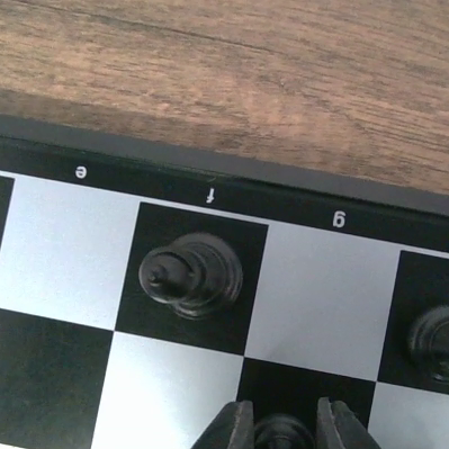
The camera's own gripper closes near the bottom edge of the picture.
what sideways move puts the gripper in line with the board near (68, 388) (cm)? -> Taken left-right from the claw, the board near (68, 388) is located 5.2 centimetres to the left.
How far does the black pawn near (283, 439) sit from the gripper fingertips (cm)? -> Straight-line range from the fingertips to the black pawn near (283, 439): 0.3 centimetres.
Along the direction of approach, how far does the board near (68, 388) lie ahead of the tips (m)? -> The gripper's remaining advance to be level with the board near (68, 388) is 0.010 metres.
